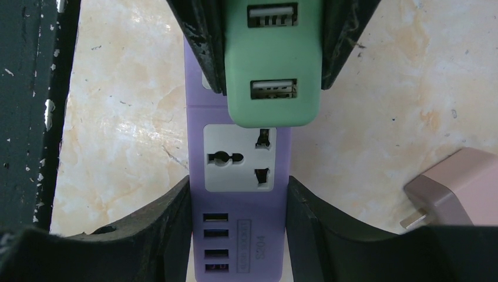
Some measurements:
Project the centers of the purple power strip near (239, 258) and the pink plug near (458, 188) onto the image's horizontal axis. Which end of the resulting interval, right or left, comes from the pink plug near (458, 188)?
Right.
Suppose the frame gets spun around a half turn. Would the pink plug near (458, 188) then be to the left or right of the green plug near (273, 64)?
Left.
